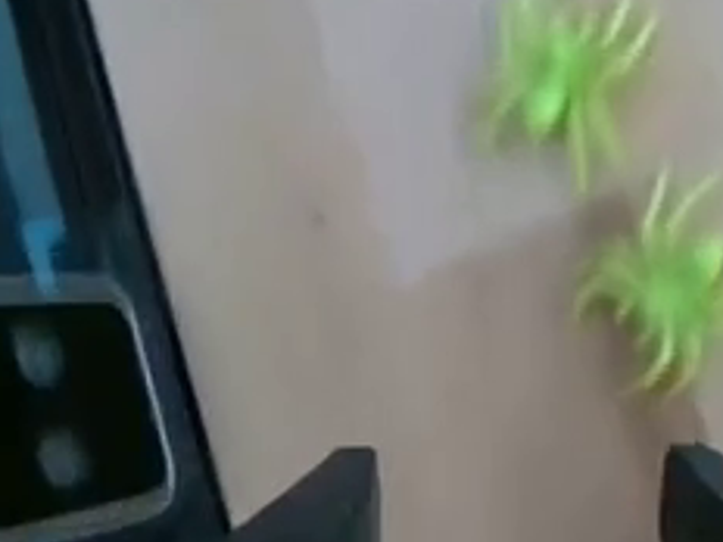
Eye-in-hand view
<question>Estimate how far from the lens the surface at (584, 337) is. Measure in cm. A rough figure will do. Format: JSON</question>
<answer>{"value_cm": 15}</answer>
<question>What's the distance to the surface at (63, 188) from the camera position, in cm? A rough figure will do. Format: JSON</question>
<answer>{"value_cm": 21}</answer>
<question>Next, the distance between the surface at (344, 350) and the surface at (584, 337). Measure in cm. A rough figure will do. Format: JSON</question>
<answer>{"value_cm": 4}</answer>
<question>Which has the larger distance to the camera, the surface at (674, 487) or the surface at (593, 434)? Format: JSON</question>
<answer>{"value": "surface at (593, 434)"}</answer>
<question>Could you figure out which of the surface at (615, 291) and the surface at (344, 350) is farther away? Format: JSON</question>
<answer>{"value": "surface at (344, 350)"}</answer>
